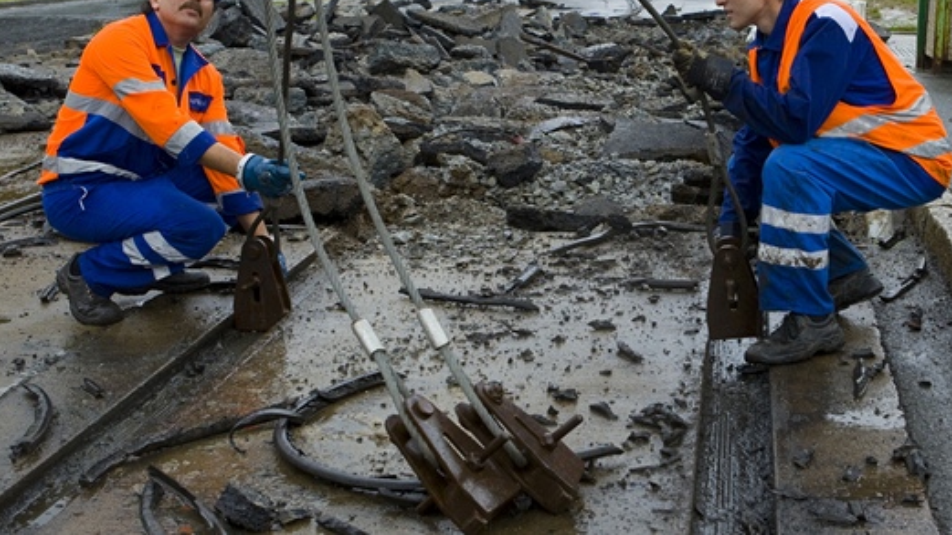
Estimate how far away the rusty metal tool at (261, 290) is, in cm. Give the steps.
Opposite edges: (266, 236), (260, 332)
True span across the view ≈ 35.9 cm
Apparent span = √((266 − 260)² + (332 − 236)²) = 96 px
Focal length ≈ 1310 px
Distance from the camera = focal length × true span / apparent span = 1310 × 35.9 / 96 = 489.9 cm
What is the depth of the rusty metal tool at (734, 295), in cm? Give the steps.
Opposite edges: (727, 239), (736, 339)
True span across the view ≈ 35.9 cm
Apparent span = √((736 − 727)² + (339 − 239)²) = 100 px
Distance from the camera = focal length × true span / apparent span = 1310 × 35.9 / 100 = 470.3 cm
